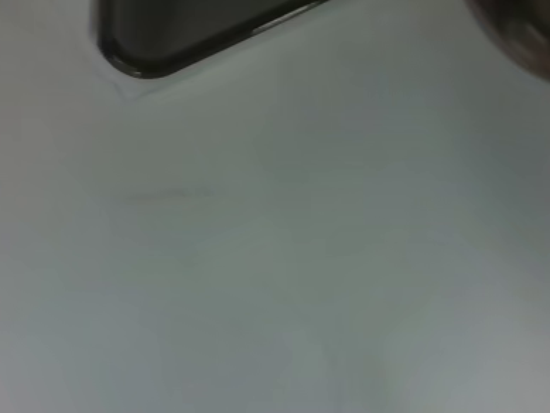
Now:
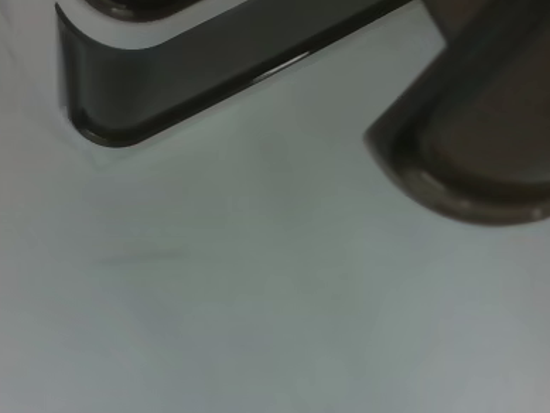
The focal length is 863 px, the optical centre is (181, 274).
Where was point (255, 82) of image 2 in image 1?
[290, 17]
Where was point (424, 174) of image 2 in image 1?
[527, 26]
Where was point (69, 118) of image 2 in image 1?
[99, 44]
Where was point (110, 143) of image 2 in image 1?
[140, 74]
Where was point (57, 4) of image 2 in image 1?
out of view
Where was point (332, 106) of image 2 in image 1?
[370, 46]
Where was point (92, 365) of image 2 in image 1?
[111, 303]
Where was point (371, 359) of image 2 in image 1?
[397, 309]
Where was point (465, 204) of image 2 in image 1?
out of view
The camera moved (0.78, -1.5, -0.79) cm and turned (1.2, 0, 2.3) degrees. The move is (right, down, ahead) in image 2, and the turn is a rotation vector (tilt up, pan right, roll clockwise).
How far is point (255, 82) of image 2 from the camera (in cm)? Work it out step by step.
Same point in image 1: (290, 17)
Lens distortion: small
Corrected for the turn = (290, 17) rotated by (-1.2, 0, -2.3) degrees = (279, 32)
Disparity in y = 32 − 82 = -50 px
Pixels from centre = 32 − 274 = -242 px
Depth = (focal length × move down − pixels from centre × move ahead) ÷ disparity = (863 × (-1.5) − (-242) × (-0.79)) ÷ (-50) = (-1294.5 − 191.18) ÷ (-50) = -1485.68 ÷ (-50) = 29.7 cm
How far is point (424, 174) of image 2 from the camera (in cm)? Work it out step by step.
Same point in image 1: (527, 26)
Lens distortion: small
Corrected for the turn = (527, 26) rotated by (-1.2, 0, -2.3) degrees = (515, 32)
Disparity in y = 32 − 174 = -142 px
Pixels from centre = 32 − 274 = -242 px
Depth = (focal length × move down − pixels from centre × move ahead) ÷ disparity = (863 × (-1.5) − (-242) × (-0.79)) ÷ (-142) = (-1294.5 − 191.18) ÷ (-142) = -1485.68 ÷ (-142) = 10.5 cm
